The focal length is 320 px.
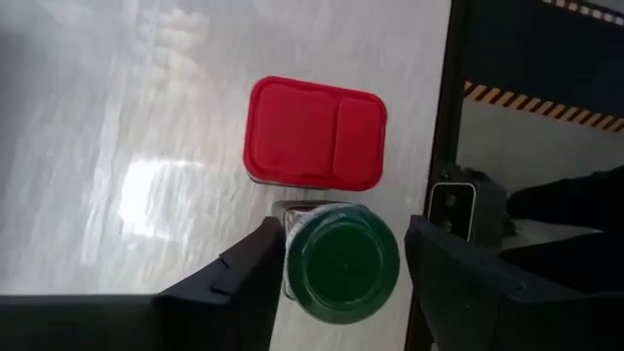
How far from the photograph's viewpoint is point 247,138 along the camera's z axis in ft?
0.437

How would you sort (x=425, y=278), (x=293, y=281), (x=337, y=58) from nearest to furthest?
(x=425, y=278)
(x=293, y=281)
(x=337, y=58)

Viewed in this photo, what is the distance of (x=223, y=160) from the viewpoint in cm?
20.7

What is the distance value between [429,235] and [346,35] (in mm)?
186

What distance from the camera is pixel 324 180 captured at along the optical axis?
13.7cm

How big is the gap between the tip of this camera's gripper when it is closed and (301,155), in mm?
41

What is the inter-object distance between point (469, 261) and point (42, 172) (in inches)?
9.00

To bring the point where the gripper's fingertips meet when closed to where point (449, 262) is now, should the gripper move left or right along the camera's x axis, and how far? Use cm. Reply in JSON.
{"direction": "right", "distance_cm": 2.2}

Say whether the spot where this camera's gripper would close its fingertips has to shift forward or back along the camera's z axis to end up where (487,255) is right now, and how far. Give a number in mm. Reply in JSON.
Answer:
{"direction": "back", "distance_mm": 34}

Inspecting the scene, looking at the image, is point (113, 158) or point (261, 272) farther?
point (113, 158)

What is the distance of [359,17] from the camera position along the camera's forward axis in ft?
0.760

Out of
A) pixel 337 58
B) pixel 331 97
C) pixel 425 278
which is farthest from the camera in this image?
pixel 337 58

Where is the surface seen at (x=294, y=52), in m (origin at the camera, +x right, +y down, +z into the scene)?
(-0.014, -0.088, 0.220)

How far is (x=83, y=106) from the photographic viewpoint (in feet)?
0.627

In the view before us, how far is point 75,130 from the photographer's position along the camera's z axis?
190 mm

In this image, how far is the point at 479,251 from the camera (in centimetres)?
7.8

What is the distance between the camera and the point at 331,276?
0.110 metres

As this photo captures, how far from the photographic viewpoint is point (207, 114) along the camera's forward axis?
0.676 feet

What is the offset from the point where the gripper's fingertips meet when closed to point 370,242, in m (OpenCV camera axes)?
(0.010, 0.004, 0.002)

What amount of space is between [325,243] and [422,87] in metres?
0.178

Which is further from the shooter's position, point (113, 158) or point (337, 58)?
point (337, 58)

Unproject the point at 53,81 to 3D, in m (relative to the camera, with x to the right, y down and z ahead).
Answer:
(-0.158, -0.059, 0.188)

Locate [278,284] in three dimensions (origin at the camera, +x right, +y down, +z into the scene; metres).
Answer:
(-0.010, 0.030, 0.090)

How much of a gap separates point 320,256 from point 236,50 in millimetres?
163

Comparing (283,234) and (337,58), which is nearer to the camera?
(283,234)

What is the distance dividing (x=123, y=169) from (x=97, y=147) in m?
0.020

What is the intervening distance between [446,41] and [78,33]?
0.255 metres
